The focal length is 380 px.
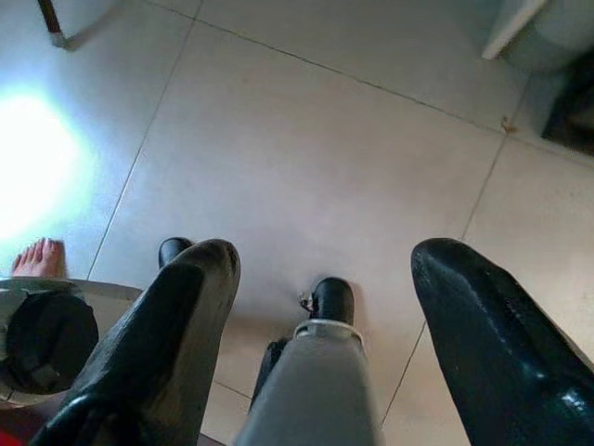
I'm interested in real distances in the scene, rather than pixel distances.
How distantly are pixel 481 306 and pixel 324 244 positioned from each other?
56.2 cm

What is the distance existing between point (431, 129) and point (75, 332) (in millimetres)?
562

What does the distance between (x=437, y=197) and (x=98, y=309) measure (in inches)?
20.00

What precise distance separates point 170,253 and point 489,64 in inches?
24.29

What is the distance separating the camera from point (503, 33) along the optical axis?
558 millimetres

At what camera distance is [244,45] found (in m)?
0.646

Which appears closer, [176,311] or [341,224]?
[176,311]

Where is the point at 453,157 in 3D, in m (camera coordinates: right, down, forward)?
(0.258, -0.104, 0.613)

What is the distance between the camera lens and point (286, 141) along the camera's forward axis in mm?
636

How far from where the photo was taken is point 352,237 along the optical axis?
626 millimetres

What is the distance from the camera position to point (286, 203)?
2.089 ft

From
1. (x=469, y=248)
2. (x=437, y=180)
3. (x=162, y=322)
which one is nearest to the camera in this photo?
(x=162, y=322)

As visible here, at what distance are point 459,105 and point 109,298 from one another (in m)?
0.578

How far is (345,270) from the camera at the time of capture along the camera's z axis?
62.8 centimetres

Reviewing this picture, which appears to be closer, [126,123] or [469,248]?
[469,248]

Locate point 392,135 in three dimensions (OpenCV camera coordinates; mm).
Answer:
(159, -142, 619)

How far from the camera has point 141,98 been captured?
0.673m

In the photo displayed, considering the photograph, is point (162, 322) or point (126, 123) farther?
point (126, 123)

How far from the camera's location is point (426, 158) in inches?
24.22

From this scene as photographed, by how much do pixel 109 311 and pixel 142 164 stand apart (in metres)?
0.380

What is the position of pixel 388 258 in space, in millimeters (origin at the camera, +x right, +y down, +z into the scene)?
(153, 62, 619)

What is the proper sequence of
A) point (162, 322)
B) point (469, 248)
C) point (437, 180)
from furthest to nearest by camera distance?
1. point (437, 180)
2. point (469, 248)
3. point (162, 322)

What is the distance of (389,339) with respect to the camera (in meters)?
0.618
